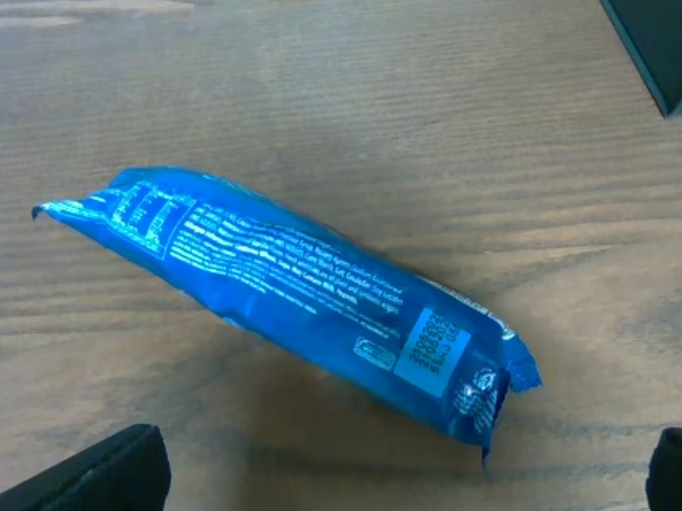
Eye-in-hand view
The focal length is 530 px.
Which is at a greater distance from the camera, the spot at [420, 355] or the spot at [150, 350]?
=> the spot at [150, 350]
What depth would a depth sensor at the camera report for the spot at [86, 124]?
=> 26.6 centimeters
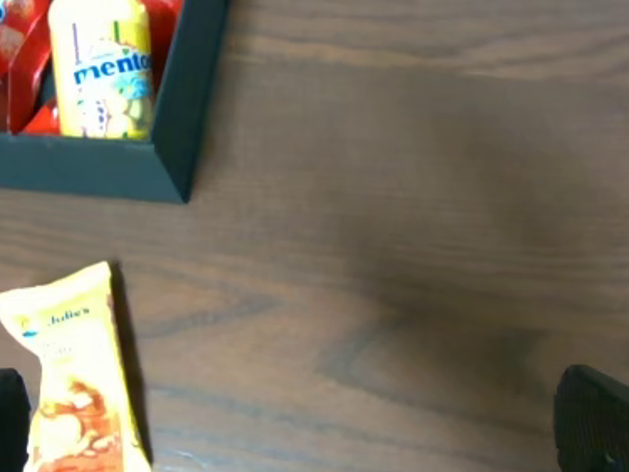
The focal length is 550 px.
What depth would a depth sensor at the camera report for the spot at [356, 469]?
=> 29.9 centimeters
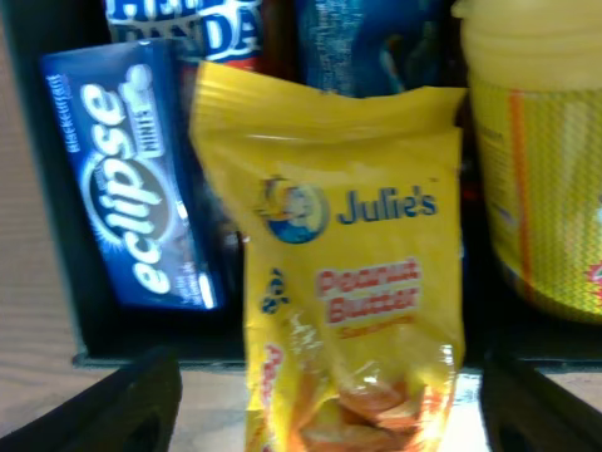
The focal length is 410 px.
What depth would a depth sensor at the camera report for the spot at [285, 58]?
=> 11.9 centimeters
